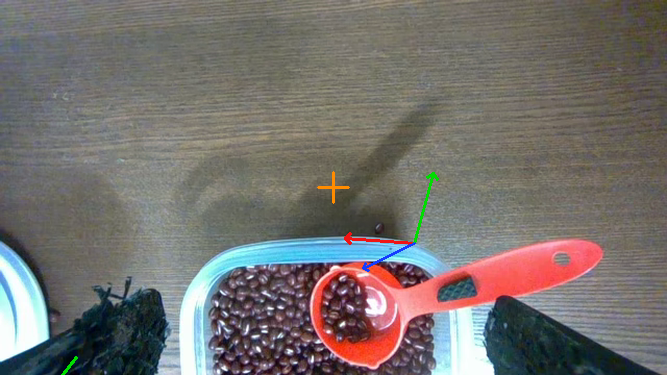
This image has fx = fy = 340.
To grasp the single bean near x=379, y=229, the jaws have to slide right.
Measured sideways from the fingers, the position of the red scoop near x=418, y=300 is 4.4 centimeters to the right.
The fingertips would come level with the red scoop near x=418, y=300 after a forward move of 6.0 centimeters.
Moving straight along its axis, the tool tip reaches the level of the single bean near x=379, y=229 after 14.6 centimeters.
